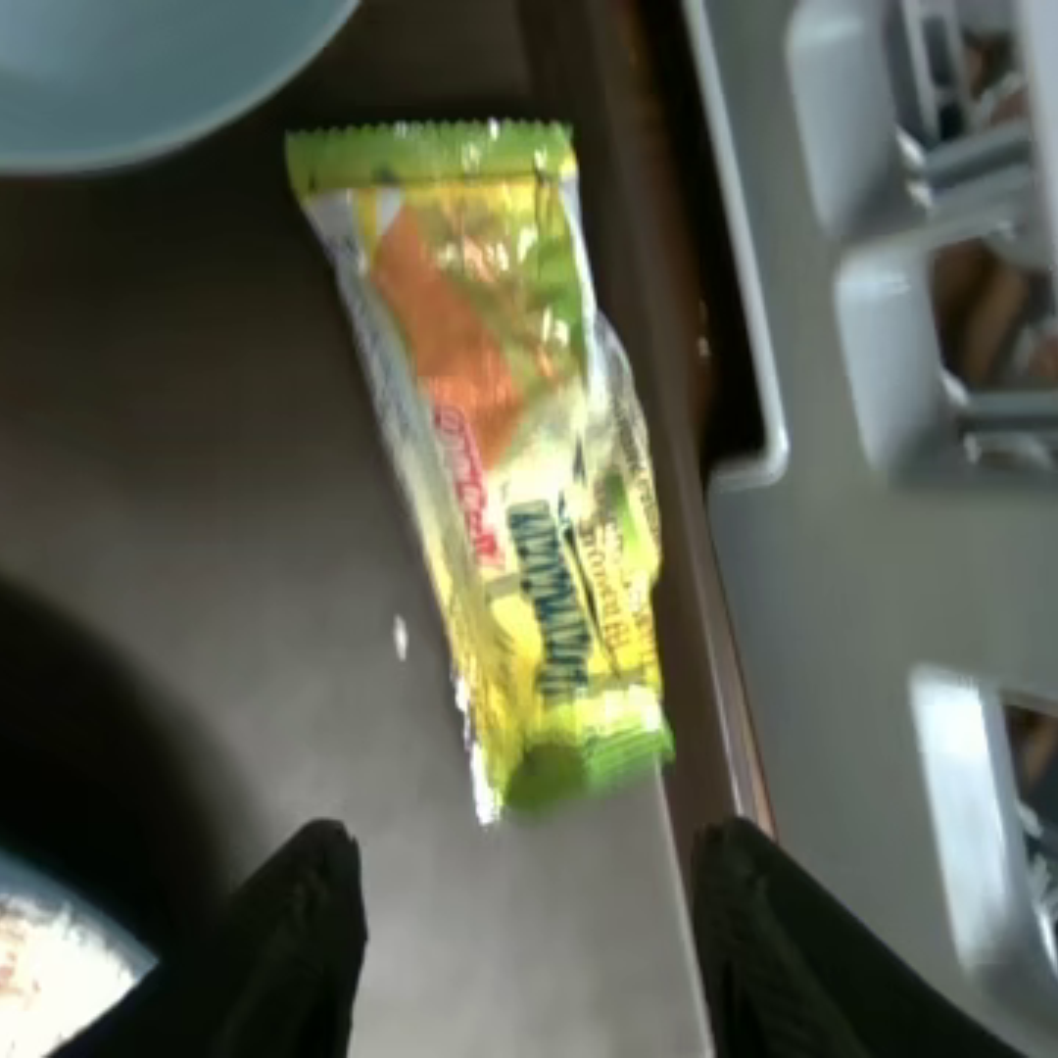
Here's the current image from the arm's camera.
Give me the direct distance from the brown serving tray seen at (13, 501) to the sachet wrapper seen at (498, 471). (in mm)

~90 mm

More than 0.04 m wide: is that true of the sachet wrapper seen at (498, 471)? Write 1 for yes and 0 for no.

1

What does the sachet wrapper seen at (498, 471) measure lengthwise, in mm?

~136 mm

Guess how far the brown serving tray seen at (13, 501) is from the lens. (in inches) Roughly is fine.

~7 in

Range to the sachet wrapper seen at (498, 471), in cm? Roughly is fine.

~19 cm

